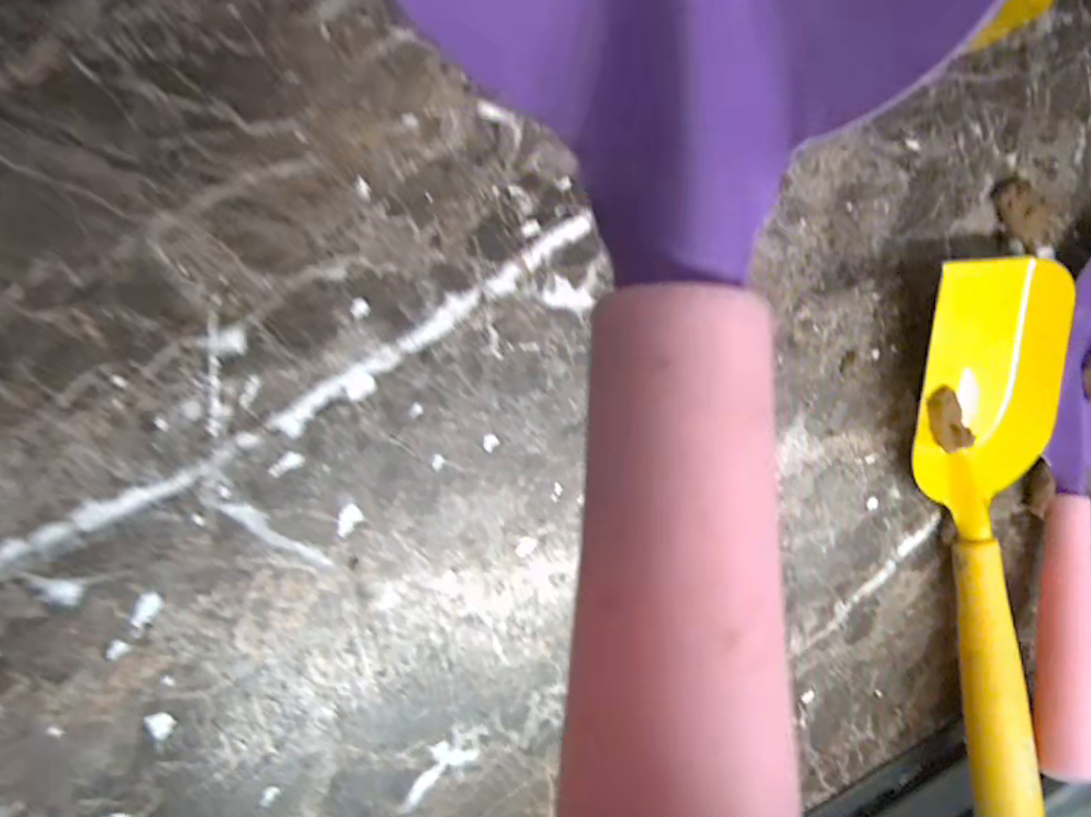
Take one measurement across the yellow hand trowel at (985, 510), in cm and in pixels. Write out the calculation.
Real size ≈ 18.6 cm
Opposite edges: (970, 773), (1000, 259)
Apparent size = √((1000 - 970)² + (773 - 259)²) = 515 px
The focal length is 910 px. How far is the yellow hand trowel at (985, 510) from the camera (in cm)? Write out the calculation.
Depth = focal length · real size / apparent size = 910 · 18.6 / 515 = 32.9 cm
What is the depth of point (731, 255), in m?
0.087
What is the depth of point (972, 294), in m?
0.337
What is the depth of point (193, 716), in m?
0.250
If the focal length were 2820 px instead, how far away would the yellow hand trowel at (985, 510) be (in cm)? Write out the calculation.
Depth = focal length · real size / apparent size = 2820 · 18.6 / 515 = 101.8 cm
